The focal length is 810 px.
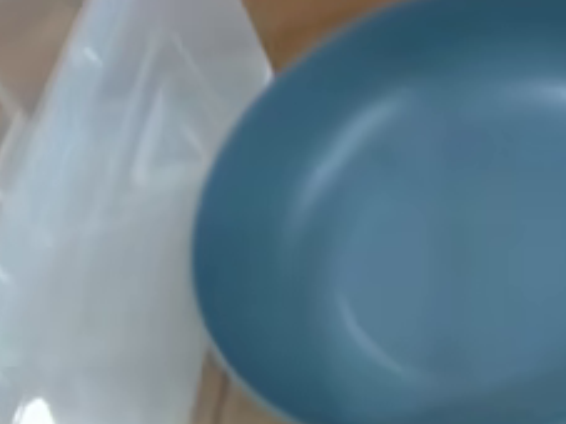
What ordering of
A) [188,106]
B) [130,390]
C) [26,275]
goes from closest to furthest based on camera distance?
1. [26,275]
2. [130,390]
3. [188,106]

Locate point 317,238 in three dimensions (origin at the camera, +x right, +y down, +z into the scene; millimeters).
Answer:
(15, 11, 338)

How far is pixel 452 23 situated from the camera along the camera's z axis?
1.120ft

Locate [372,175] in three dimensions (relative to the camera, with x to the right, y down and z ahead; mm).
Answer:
(39, -16, 350)

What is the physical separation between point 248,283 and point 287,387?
0.163 ft

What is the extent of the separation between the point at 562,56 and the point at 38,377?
235 millimetres

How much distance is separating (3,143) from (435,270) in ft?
0.960

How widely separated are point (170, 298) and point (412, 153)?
12.1 cm

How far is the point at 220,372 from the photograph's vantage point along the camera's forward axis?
32.6 centimetres

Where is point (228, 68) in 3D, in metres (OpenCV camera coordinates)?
(-0.025, -0.066, 0.373)

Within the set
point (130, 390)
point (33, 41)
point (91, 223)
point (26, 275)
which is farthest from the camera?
point (33, 41)

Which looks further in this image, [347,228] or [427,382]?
[347,228]

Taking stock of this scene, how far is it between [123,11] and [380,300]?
0.142m

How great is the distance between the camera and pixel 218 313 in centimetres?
29.1

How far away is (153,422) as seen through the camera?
294mm

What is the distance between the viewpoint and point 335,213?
0.344m

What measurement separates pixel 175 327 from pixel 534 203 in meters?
0.147

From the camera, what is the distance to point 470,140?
0.341 m

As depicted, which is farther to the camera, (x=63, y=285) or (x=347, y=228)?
(x=347, y=228)

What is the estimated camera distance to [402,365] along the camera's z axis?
292mm

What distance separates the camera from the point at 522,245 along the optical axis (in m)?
0.301

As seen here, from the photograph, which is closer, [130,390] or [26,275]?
[26,275]

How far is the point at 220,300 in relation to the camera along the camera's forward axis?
0.298 meters
